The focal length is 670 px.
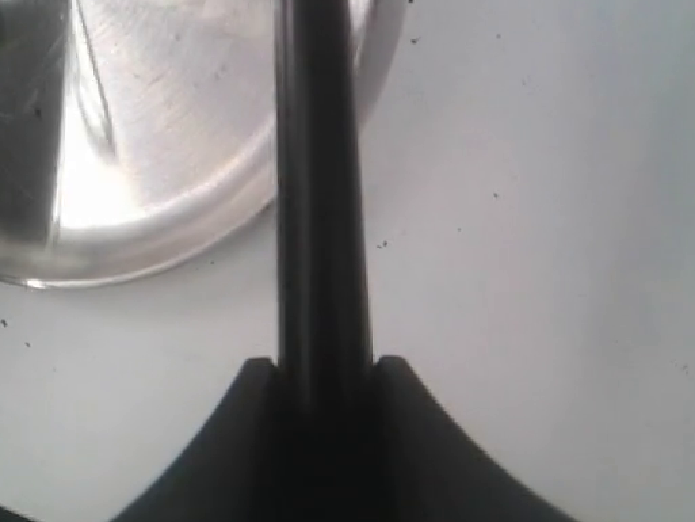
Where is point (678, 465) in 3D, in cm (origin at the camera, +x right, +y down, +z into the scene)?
(12.6, 7.8, 26.7)

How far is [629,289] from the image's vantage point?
266 mm

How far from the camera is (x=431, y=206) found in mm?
272

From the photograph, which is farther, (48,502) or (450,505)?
(48,502)

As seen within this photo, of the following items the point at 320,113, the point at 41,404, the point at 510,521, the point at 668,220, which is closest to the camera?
the point at 510,521

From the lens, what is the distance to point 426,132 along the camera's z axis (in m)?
0.271

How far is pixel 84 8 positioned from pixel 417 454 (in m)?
0.262

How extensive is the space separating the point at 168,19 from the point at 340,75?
0.190m

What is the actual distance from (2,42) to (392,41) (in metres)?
0.169

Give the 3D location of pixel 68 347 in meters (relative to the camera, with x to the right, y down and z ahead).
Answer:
(-0.122, 0.038, 0.290)

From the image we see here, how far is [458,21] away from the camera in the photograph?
0.268 m

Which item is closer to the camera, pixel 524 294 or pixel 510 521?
pixel 510 521

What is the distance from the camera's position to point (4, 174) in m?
0.286

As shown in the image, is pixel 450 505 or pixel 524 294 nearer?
pixel 450 505

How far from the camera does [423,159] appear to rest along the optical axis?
27.2 cm

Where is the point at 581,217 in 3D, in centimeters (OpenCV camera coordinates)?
(9.1, -1.7, 26.7)

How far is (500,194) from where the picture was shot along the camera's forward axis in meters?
0.269

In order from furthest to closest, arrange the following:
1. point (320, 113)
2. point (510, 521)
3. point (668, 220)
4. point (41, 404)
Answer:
point (41, 404) > point (668, 220) > point (320, 113) > point (510, 521)

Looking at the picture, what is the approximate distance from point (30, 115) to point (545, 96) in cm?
21.6

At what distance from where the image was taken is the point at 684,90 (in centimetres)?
26.1

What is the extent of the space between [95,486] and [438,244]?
0.181 meters

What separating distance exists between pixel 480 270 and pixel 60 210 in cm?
18.0

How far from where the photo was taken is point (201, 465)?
0.289 feet
